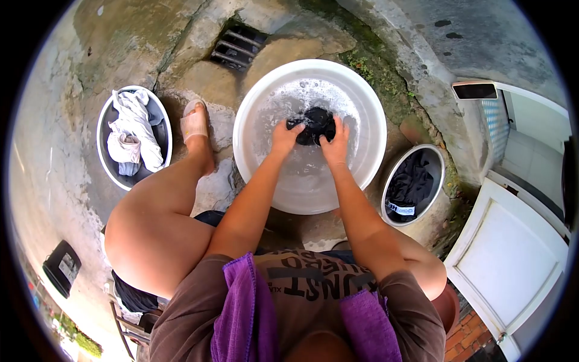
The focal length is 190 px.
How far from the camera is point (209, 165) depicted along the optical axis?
54.4 centimetres

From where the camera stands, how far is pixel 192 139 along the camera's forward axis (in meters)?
0.50

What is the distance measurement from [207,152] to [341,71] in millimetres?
437

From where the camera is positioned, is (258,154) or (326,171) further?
(326,171)

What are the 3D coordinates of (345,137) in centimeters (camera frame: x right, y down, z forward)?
(14.4, -12.7, 49.4)

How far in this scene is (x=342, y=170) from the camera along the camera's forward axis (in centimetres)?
47.2

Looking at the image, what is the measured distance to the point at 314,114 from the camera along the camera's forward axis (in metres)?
0.47

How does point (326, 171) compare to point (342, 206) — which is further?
point (326, 171)

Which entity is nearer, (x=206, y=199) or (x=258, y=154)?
(x=258, y=154)

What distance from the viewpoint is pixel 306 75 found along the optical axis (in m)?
0.43

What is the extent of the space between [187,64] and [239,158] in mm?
431

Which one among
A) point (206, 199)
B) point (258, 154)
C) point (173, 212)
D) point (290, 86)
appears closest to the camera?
point (173, 212)

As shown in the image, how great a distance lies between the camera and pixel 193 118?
0.49 m

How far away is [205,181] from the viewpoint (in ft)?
1.99

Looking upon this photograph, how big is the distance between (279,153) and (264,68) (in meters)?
0.33

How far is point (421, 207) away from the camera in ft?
2.42

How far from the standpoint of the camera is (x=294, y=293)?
19.8 centimetres

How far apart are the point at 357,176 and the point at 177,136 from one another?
24.00 inches

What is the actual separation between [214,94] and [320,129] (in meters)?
0.36

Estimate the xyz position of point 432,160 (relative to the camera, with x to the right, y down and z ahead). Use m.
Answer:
(0.614, -0.097, 0.654)

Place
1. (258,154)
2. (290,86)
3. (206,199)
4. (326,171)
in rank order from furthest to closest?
(206,199)
(326,171)
(258,154)
(290,86)

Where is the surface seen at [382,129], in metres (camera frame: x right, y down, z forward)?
(0.237, -0.142, 0.447)

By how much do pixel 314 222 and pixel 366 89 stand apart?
0.54 metres
